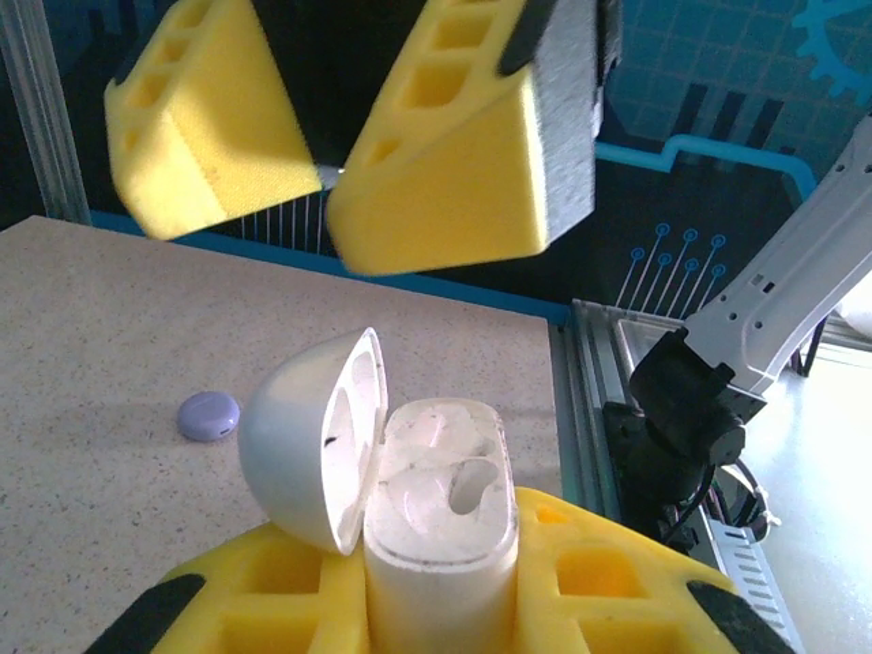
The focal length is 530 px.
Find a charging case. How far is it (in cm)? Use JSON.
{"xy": [418, 480], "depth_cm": 7.4}
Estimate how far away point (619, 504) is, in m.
0.462
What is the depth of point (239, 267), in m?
0.682
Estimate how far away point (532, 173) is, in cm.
8.6
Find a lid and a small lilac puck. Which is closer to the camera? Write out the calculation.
Lid: at (314, 418), depth ≈ 6.4 cm
Small lilac puck: at (210, 412), depth ≈ 45.1 cm
Depths: 6.4 < 45.1
Closer: lid
